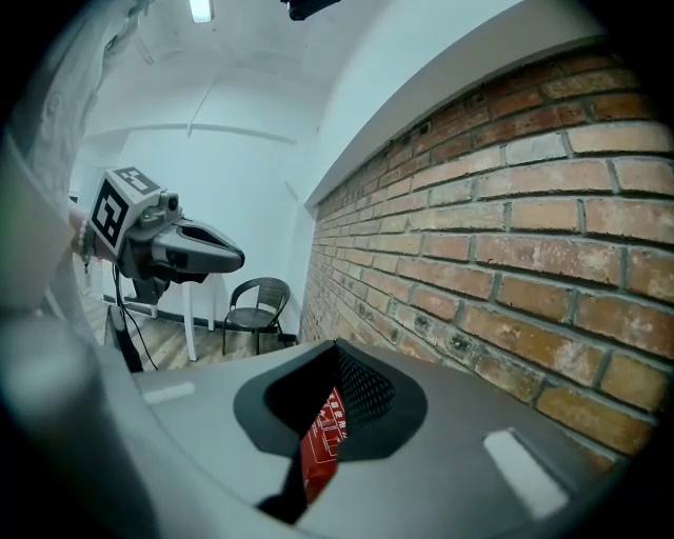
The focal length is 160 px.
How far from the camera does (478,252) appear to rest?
0.727ft

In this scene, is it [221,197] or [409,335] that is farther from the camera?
[221,197]

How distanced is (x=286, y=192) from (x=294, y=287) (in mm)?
967

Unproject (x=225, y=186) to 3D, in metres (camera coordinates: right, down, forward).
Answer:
(-1.100, -0.759, 1.284)

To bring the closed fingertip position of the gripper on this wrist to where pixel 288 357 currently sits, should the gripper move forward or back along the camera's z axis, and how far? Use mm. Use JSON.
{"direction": "back", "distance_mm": 28}

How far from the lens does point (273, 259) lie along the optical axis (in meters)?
1.499

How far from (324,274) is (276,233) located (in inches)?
31.55

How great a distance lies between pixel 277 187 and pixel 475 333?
1.727 metres

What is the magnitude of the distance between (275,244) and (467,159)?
60.24 inches

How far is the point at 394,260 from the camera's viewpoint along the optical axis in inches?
16.91

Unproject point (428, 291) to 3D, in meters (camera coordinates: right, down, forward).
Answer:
(0.196, 0.059, 0.314)

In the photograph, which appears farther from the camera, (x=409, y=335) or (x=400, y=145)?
(x=400, y=145)

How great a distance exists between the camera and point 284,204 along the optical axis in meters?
1.478

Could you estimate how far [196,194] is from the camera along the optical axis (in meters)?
1.194

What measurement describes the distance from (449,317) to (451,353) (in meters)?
0.068

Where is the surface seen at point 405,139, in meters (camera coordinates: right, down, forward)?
(0.226, -0.410, 0.420)

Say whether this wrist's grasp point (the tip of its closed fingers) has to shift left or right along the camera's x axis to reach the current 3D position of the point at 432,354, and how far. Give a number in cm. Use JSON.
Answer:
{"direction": "right", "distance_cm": 20.0}

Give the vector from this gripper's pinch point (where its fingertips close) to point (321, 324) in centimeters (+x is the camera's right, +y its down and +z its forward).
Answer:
(-8.8, 31.7, 81.3)

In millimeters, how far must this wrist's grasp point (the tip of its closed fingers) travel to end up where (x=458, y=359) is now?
276

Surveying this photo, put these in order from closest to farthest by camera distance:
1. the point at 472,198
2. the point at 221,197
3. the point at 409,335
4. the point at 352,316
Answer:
1. the point at 472,198
2. the point at 409,335
3. the point at 352,316
4. the point at 221,197

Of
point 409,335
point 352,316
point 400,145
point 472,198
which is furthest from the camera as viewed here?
point 352,316

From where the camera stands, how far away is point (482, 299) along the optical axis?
204mm

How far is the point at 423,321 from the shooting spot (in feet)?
1.015

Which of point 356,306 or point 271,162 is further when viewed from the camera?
point 271,162

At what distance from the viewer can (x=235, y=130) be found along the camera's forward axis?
1.214m

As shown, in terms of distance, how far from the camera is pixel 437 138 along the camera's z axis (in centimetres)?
30.6

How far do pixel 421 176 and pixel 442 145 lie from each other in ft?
0.314
